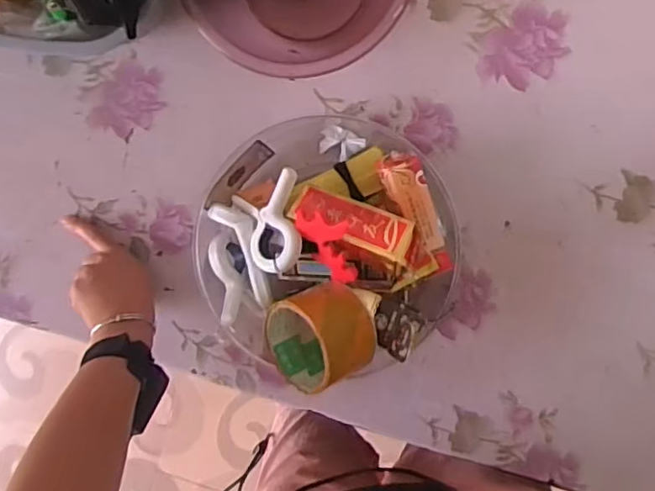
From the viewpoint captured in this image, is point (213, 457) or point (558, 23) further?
point (213, 457)

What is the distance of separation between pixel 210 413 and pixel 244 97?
99.3 cm

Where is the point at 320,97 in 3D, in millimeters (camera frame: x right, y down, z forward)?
(-7, -152, 628)

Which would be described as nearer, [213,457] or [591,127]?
[591,127]

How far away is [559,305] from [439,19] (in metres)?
0.312

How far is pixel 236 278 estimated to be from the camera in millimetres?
616

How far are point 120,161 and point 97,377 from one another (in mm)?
241

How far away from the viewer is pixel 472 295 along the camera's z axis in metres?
0.625

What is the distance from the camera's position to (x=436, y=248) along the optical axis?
0.569m

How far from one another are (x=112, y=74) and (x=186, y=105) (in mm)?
90

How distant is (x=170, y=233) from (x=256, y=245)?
13.5 centimetres

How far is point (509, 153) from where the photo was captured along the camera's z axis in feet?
2.004

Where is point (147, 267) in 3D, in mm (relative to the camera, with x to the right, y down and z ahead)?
(-199, 25, 672)

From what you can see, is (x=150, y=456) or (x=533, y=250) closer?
(x=533, y=250)

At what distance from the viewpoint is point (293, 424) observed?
845 mm

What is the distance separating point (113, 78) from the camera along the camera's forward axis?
25.82 inches

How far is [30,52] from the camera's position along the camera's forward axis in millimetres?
655

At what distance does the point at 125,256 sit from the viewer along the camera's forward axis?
2.106 ft

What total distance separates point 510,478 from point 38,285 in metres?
0.566

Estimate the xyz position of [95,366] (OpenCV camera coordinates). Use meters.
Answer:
(-0.206, 0.108, 0.540)

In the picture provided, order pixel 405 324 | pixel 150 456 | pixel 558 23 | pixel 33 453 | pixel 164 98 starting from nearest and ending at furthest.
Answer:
1. pixel 33 453
2. pixel 405 324
3. pixel 558 23
4. pixel 164 98
5. pixel 150 456

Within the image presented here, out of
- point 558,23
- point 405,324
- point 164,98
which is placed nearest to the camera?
point 405,324

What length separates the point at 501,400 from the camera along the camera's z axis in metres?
0.635
